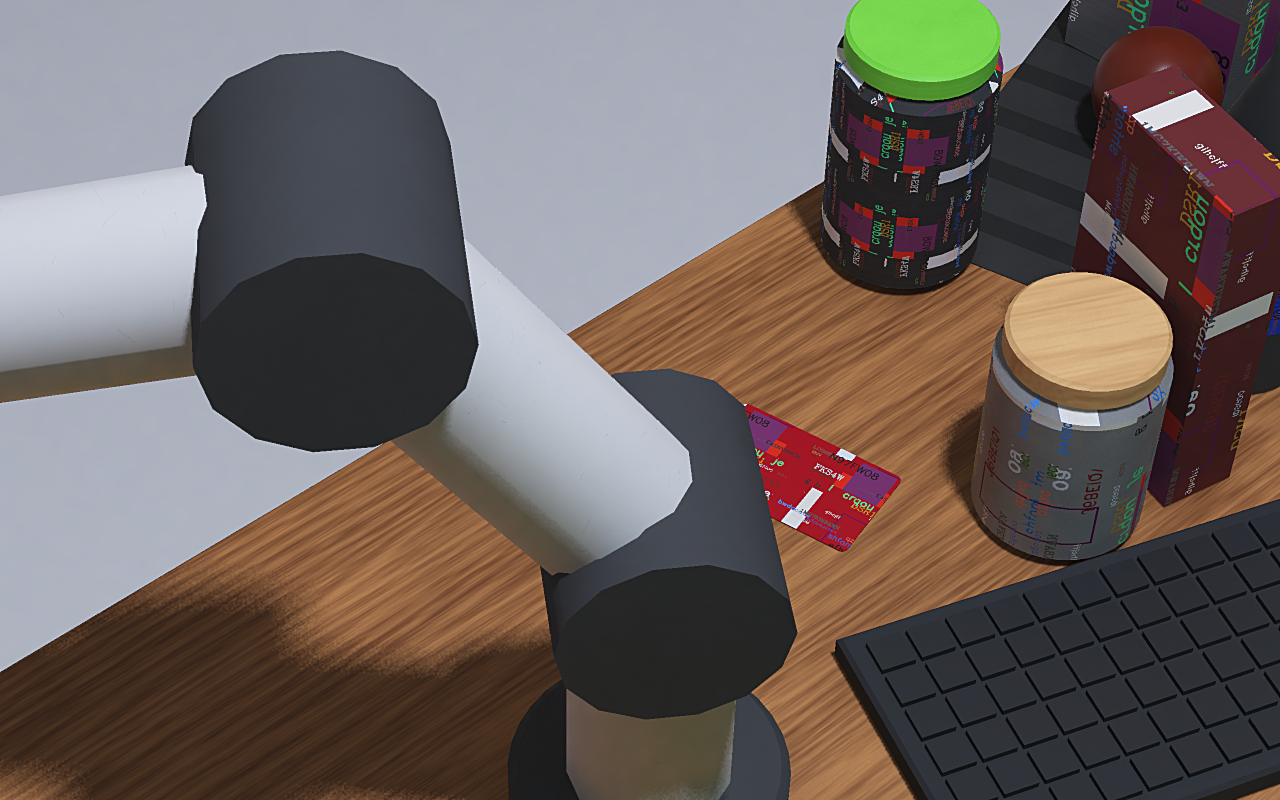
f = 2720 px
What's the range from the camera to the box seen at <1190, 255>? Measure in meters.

1.15

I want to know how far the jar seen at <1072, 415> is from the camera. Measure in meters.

1.15

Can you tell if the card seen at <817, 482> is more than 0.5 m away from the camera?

Yep.

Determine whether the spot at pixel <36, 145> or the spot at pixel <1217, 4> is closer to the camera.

spot at pixel <1217, 4>

